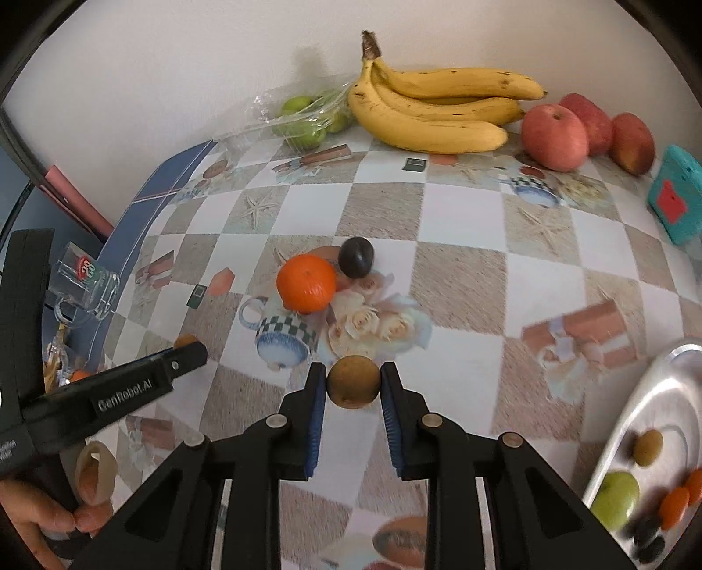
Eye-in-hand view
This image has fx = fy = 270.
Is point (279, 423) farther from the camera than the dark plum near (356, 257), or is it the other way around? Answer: the dark plum near (356, 257)
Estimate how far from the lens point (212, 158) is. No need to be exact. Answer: approximately 37 cm
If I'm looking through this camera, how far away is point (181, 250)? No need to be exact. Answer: approximately 27 cm
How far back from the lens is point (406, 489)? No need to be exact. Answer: approximately 13 cm
